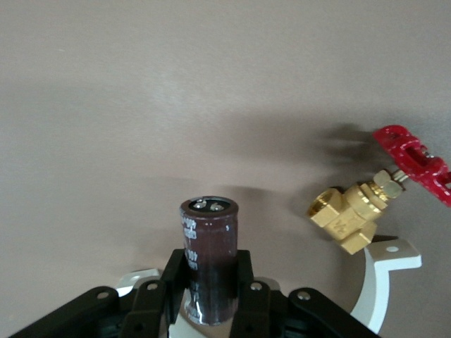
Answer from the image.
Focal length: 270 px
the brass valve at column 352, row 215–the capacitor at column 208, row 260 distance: 8.6 cm
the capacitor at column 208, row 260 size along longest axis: 6.6 cm
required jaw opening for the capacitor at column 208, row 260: 2.5 cm
